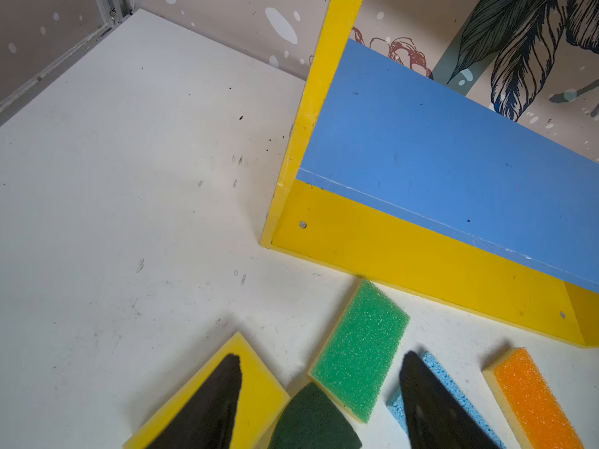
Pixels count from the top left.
- To slide the yellow sponge at pixel (261, 384) until it touches the green sponge at pixel (362, 346), which way, right or left, must the yellow sponge at pixel (261, 384) be pushed as seen in the image?
= right
- After a horizontal flip of the picture, would the yellow sponge at pixel (261, 384) sit further to the right or left than the green sponge at pixel (362, 346)?
= right
- If the photo were a map with north at the top, would the green sponge at pixel (362, 346) be north of the dark green scourer at pixel (312, 420)?
= yes
